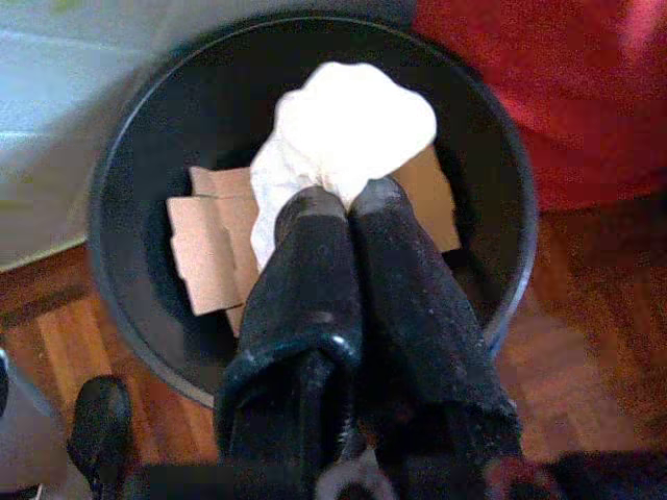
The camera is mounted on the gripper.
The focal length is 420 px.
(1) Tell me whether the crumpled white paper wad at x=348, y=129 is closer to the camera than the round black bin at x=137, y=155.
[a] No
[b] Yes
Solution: [b]
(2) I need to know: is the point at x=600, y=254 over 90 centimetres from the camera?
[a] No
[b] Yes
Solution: [a]
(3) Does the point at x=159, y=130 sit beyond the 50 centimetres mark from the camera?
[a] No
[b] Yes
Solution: [a]
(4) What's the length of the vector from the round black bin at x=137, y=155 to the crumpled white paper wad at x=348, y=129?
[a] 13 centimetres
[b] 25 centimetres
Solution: [b]
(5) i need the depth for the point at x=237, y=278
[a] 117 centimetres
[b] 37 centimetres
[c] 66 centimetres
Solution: [b]
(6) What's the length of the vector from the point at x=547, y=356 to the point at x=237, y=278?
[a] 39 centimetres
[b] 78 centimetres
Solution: [a]
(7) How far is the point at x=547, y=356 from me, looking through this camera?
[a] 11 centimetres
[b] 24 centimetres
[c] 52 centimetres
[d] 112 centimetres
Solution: [c]
